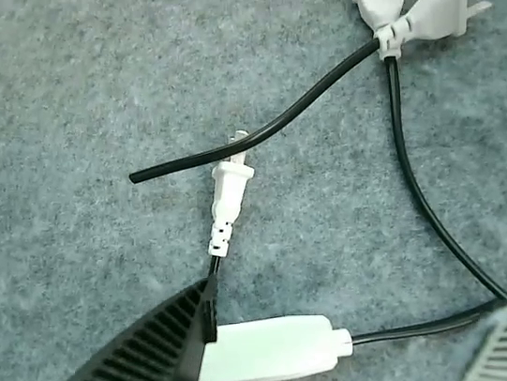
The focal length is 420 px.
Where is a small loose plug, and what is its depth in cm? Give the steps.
Pixel: (231, 192)
Opposite edges: (209, 244), (239, 154)
Apparent size = sqrt((239 - 209)^2 + (244 - 154)^2) = 95 px
Physical size ≈ 4.0 cm
Distance = focal length * physical size / apparent size = 420 * 4.0 / 95 = 17.7 cm
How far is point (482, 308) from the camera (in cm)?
16.2
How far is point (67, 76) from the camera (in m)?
0.219
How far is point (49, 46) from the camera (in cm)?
22.5
